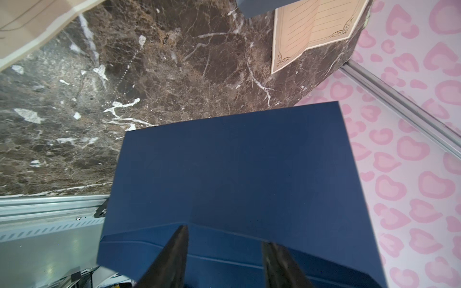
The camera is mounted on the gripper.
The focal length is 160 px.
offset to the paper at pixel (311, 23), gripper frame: right 0.162m, up 0.141m, forward 0.303m
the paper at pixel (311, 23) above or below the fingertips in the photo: above
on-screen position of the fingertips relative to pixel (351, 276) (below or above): above
